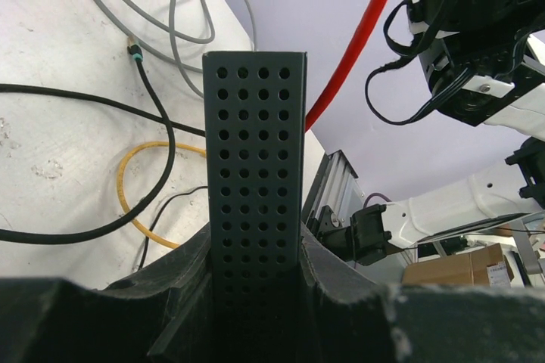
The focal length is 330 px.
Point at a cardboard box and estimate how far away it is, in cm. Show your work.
Pixel: (478, 268)
Endpoints: (417, 263), (508, 265)
Size in the image = √((508 − 417)² + (265 − 263)²) = 91 px
Physical size ≈ 22.6 cm
Distance = focal length × physical size / size in the image = 330 × 22.6 / 91 = 82.0 cm
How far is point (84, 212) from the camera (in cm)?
31.4
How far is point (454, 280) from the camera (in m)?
0.78
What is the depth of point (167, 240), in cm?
37.5
